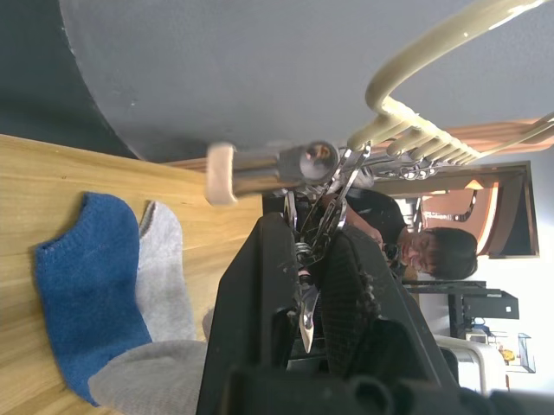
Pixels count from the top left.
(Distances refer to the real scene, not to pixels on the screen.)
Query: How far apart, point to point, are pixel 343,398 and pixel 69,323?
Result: Roughly 28.7 cm
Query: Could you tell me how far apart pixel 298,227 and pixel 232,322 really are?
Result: Roughly 3.4 cm
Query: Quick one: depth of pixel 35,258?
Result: Roughly 25.8 cm
